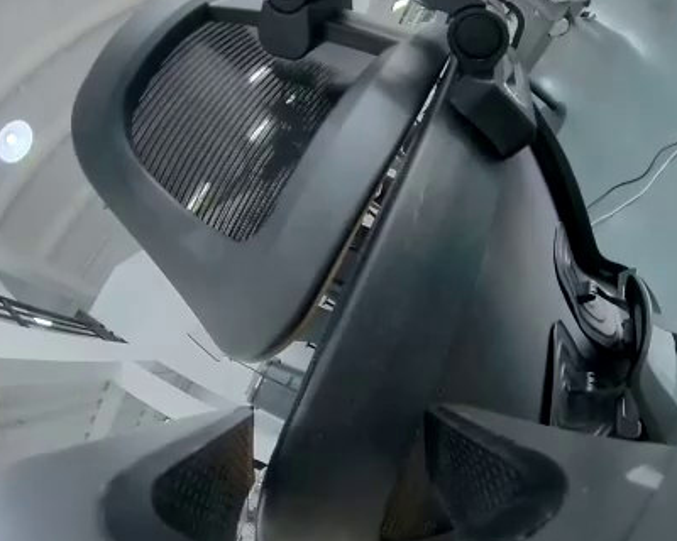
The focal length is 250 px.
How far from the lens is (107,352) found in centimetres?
183.6

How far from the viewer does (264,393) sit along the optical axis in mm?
2324

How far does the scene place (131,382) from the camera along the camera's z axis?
1.881 m

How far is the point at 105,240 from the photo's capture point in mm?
4767

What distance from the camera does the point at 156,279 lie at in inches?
117.78

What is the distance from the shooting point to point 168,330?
284.0 centimetres

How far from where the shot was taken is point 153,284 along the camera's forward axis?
2.962m
